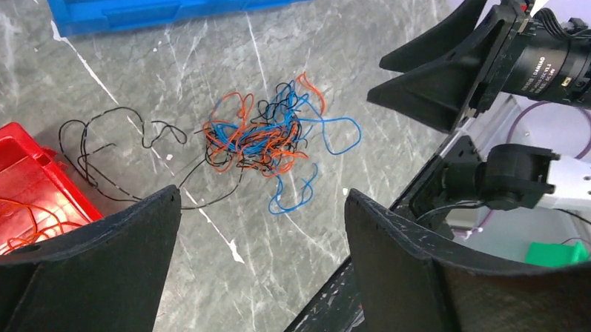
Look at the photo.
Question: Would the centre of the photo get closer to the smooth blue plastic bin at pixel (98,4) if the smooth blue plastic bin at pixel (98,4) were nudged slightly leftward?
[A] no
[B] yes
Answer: [A]

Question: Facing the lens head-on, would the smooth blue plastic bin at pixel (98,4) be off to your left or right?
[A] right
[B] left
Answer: [A]

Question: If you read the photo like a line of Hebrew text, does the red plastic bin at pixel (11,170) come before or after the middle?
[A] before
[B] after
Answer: [B]

